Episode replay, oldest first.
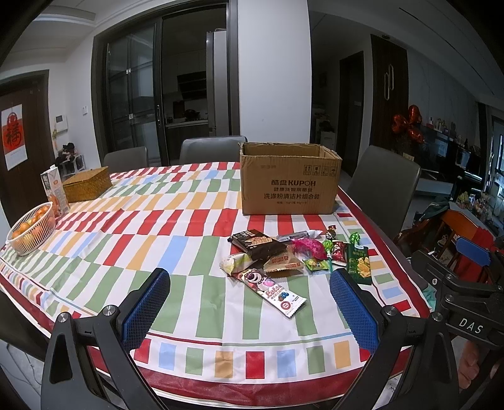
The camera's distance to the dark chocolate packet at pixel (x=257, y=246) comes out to 30 cm.
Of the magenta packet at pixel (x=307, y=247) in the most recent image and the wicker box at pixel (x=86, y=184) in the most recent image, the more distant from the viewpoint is the wicker box.
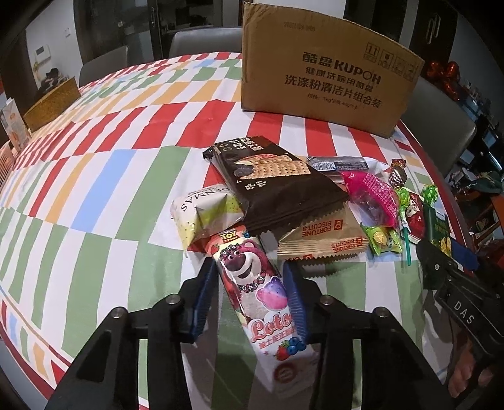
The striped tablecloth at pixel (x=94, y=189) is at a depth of 16 cm.
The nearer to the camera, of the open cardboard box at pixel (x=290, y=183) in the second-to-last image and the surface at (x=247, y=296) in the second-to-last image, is the surface at (x=247, y=296) in the second-to-last image.
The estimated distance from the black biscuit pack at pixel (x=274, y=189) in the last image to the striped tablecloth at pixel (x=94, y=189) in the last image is 19 cm.
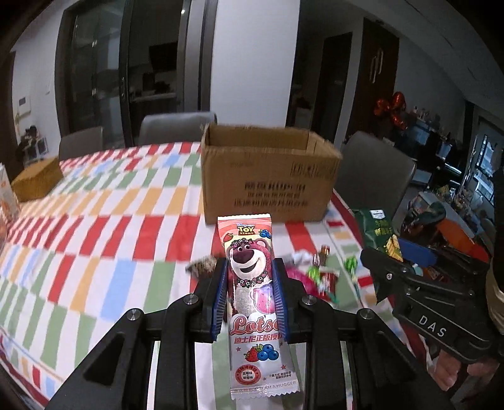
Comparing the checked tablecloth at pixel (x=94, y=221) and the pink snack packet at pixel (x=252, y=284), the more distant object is the checked tablecloth.
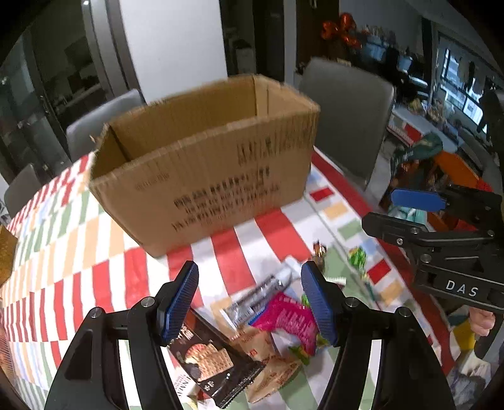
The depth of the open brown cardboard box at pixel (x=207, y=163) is 16 cm.
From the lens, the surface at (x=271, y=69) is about 239 cm away.
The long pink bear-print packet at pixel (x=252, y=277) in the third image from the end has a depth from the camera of 10 cm.
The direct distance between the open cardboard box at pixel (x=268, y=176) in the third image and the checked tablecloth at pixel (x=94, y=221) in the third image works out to 38 cm.
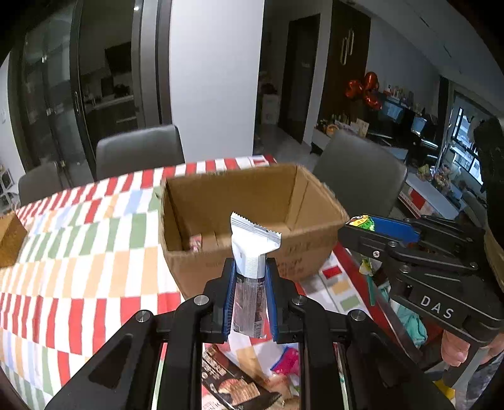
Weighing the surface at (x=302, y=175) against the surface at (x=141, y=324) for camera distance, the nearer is the surface at (x=141, y=324).
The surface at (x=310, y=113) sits 233 cm from the camera.
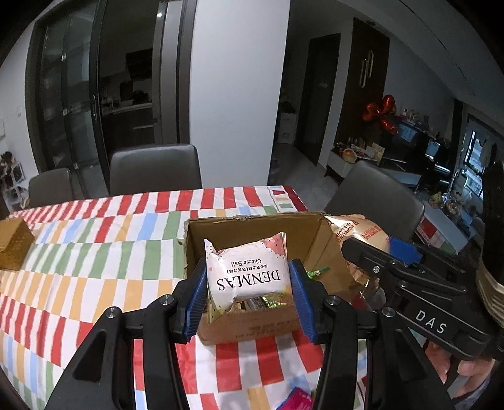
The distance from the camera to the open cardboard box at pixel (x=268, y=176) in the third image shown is 29 cm.
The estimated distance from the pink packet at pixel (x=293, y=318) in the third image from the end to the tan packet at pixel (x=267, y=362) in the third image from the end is 5 cm.
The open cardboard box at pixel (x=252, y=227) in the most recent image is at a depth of 30 cm.
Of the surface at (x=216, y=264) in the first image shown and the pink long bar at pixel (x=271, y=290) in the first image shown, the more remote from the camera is the surface at (x=216, y=264) in the first image shown.
